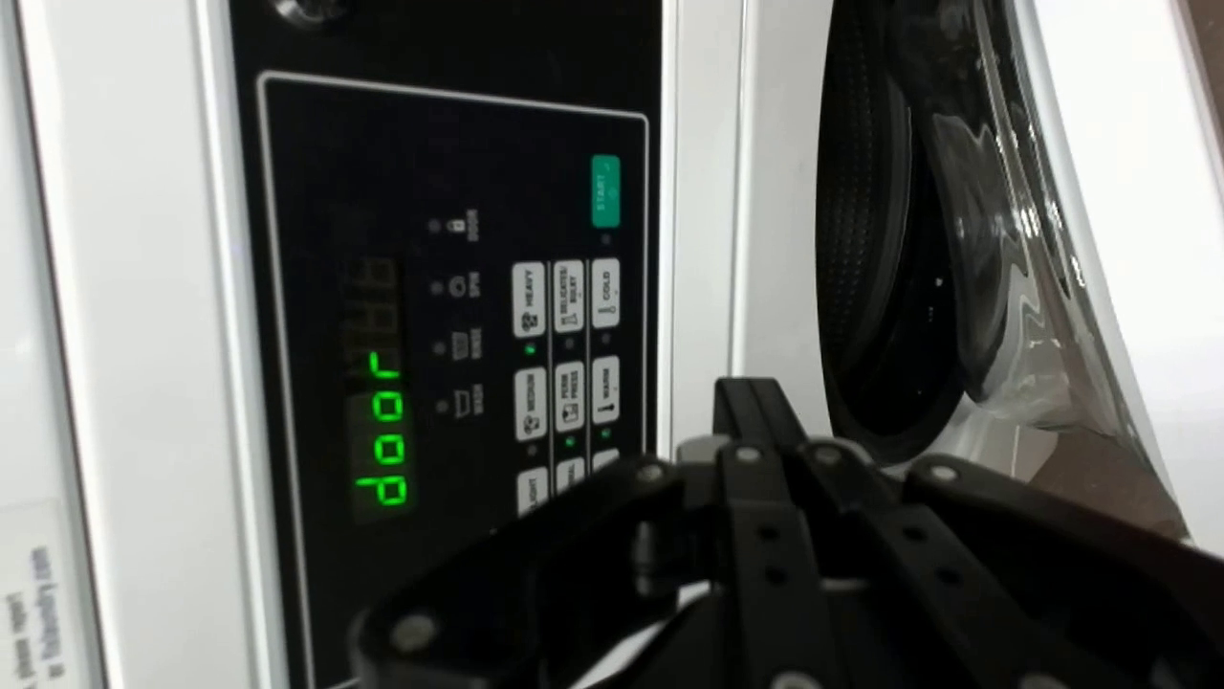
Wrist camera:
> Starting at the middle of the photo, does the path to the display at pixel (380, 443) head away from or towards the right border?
away from
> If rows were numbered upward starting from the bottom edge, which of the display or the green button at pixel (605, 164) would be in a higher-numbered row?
the green button
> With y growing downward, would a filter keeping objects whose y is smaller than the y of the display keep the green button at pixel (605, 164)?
yes
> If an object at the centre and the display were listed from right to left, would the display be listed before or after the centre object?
after
